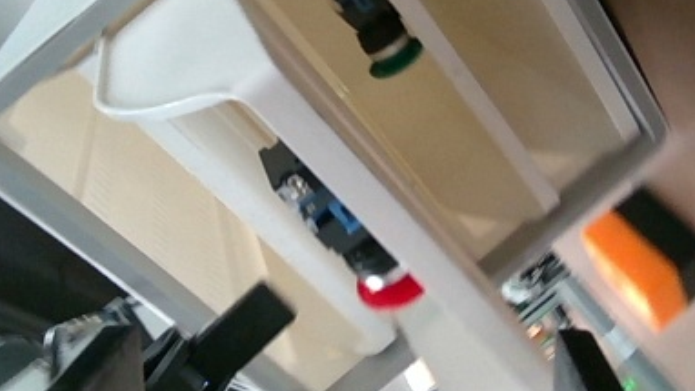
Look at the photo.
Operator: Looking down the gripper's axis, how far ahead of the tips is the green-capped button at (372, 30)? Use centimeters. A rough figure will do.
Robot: About 26 centimeters along the axis.
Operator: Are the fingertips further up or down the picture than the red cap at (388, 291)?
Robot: The fingertips are further down in the picture.
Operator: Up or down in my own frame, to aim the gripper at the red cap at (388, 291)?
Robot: You'd move down.
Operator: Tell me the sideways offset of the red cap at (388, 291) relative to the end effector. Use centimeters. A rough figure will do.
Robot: Should be 1 centimeter right.
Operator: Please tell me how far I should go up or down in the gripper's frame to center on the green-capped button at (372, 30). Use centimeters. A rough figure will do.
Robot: Move the gripper 8 centimeters up.
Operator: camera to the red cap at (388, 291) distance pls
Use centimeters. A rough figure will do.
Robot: Looks like 28 centimeters.
